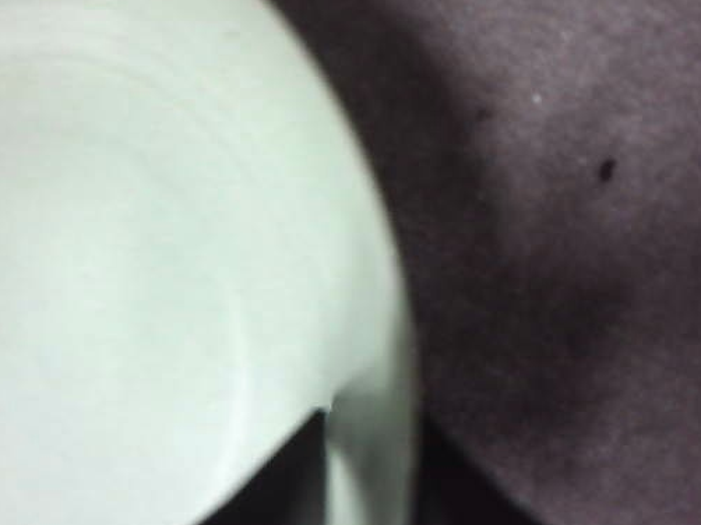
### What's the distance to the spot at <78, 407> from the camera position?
Approximately 15.1 centimetres.

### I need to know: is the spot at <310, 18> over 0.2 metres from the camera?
No.

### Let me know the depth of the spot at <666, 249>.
Approximately 10.9 centimetres.

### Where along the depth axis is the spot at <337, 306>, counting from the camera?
Approximately 12.6 centimetres.

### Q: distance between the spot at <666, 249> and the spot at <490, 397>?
Approximately 4.2 centimetres.

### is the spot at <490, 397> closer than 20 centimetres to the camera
Yes.

